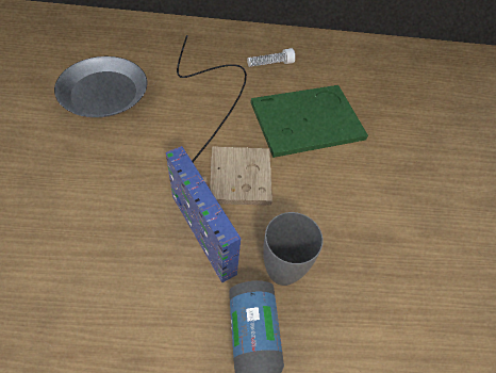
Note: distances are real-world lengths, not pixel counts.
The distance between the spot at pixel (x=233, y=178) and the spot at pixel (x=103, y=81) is 35 centimeters.
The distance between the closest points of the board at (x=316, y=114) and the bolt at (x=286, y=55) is 9 centimeters.
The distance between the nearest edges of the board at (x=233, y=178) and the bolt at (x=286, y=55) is 23 centimeters.
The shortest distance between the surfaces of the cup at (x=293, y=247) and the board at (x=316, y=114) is 19 centimeters.
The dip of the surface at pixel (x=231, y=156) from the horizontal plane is 0°.
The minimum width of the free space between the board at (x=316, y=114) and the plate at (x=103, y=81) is 20 centimeters.
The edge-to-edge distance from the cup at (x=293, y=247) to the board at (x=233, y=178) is 9 centimeters.
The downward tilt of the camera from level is 55°.
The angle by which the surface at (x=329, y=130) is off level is 0°.
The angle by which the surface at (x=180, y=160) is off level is 0°.
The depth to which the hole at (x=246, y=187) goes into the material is 1 centimeter.
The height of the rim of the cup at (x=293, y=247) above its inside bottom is 10 centimeters.
